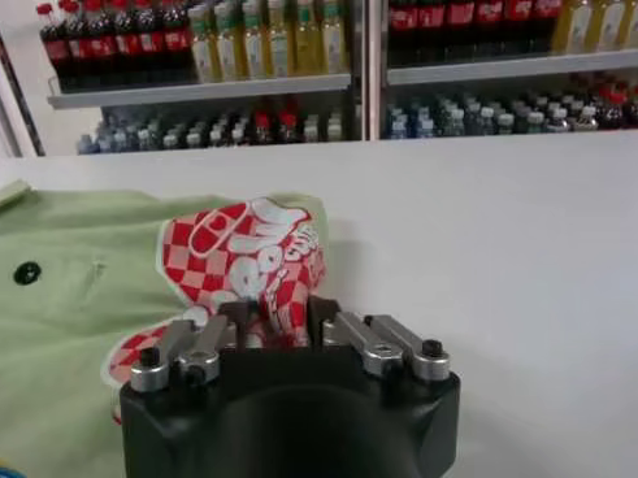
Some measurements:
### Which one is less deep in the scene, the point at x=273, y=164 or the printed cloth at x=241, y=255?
It's the printed cloth at x=241, y=255.

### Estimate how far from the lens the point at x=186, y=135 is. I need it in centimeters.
Its depth is about 138.5 centimeters.

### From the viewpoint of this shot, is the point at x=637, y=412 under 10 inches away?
yes

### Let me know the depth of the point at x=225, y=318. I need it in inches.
Close to 8.2 inches.

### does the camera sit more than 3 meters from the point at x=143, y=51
no

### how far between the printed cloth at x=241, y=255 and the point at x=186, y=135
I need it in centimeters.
Close to 124.9 centimeters.

